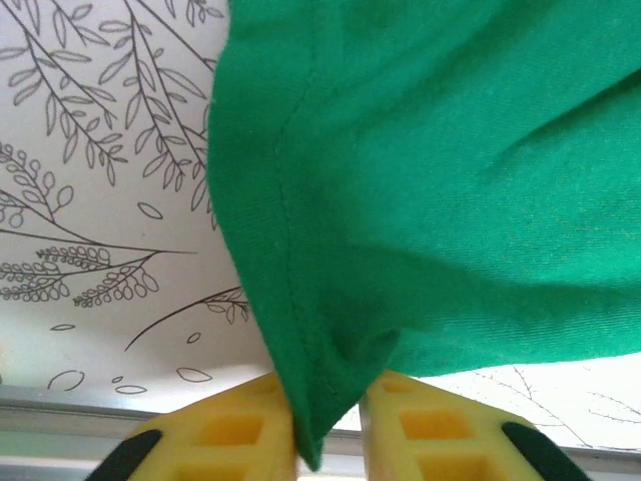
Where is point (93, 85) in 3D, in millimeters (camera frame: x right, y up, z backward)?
(-46, 31, -77)

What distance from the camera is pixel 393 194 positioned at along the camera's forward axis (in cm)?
9.1

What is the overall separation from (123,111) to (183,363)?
6.1 centimetres

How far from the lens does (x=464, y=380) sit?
0.384 feet

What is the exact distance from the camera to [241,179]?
0.277ft

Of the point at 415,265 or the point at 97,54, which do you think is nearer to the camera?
the point at 97,54

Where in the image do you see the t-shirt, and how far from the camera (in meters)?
(451, 180), 0.093 meters

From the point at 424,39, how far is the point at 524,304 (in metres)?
0.070

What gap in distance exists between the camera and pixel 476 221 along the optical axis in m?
0.097

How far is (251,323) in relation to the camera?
0.099 meters

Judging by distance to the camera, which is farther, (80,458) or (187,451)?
(80,458)

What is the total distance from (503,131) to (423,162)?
0.021m

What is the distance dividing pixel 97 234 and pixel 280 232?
0.041m

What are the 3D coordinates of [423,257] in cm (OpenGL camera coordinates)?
(2.5, -0.4, -9.8)

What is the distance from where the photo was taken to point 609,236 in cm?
10.0

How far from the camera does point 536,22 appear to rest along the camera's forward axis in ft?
0.277

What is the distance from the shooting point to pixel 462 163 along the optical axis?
92 mm

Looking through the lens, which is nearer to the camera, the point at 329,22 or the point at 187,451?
the point at 187,451
